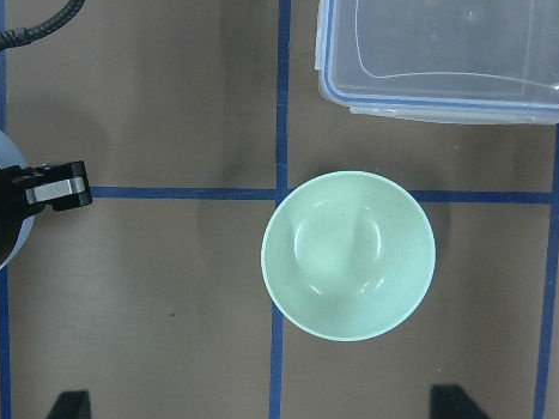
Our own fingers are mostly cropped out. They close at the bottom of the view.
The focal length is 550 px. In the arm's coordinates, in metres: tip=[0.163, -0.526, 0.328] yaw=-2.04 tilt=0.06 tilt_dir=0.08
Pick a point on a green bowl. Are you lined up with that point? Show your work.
Green bowl: pixel (347, 250)
Spot straight below the gripper: (243, 251)
Offset right in the picture ≈ 0.089 m
Offset up in the picture ≈ 0.000 m
Picture right, in the arm's axes = (cos(yaw), sin(yaw)) = (cos(-2.04), sin(-2.04)) = (-0.452, -0.892)
Picture up, in the arm's axes = (-sin(yaw), cos(yaw)) = (0.892, -0.452)
Move = offset right × picture right + offset up × picture up = 0.089 × (-0.452, -0.892) + 0.000 × (0.892, -0.452) = (-0.040, -0.079) m
New position = tip + move = (0.163, -0.526) + (-0.040, -0.079) = (0.123, -0.605) m
Length of the move = √((-0.040)² + (-0.079)²) = 0.089 m
Lined up (within 0.02 m)? 0.089 ≥ 0.02, so no
